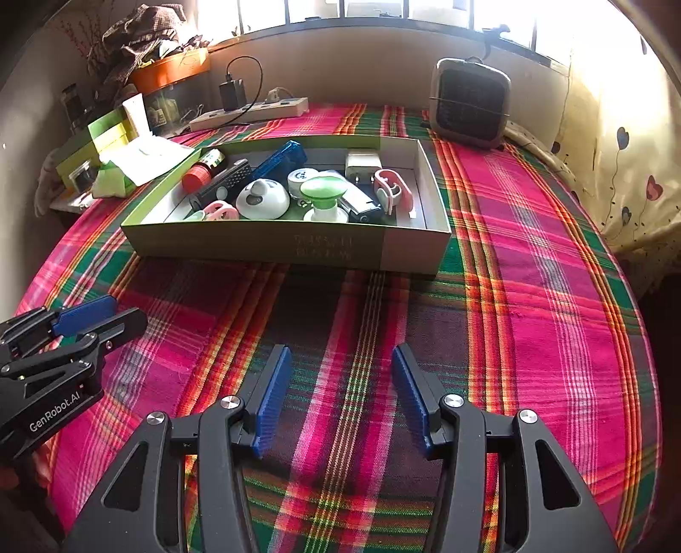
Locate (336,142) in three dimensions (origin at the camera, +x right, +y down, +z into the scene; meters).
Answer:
(-0.003, -0.142, 0.233)

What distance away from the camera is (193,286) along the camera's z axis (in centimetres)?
16.1

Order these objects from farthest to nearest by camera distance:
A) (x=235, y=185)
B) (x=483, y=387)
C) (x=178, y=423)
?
(x=235, y=185) → (x=483, y=387) → (x=178, y=423)

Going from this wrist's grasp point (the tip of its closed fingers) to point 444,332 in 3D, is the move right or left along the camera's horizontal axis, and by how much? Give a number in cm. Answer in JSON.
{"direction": "right", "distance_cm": 5.7}

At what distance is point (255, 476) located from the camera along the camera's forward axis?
9.1 cm

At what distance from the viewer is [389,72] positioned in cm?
42.0

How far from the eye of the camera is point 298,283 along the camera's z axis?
0.159 metres

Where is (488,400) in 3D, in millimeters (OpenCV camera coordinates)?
(76, 58, 108)

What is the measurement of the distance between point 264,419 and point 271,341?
0.210 ft

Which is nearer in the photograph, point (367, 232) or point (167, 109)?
point (367, 232)

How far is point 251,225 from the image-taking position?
143 millimetres

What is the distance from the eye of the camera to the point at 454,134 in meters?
0.314

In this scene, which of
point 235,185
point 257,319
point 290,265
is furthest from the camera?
point 235,185

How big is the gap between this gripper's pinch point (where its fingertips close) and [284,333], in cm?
3.4

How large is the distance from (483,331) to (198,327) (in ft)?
0.550

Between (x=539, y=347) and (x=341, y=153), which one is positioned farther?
(x=341, y=153)

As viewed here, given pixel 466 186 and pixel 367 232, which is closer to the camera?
pixel 367 232

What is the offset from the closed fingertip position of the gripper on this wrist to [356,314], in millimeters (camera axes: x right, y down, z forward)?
(9, -21, 15)

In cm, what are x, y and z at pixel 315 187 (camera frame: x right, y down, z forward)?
(-1.6, -6.6, 16.7)

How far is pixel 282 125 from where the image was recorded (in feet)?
1.219

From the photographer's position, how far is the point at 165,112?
0.453 m

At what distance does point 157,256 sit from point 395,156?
24.0 cm

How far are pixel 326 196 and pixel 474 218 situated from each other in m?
0.130

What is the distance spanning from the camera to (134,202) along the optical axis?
256 mm

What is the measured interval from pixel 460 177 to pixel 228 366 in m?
0.276

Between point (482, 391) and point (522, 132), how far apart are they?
538 mm

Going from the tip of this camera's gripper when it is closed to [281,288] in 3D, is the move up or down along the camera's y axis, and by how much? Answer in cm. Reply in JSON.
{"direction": "up", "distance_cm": 3.5}
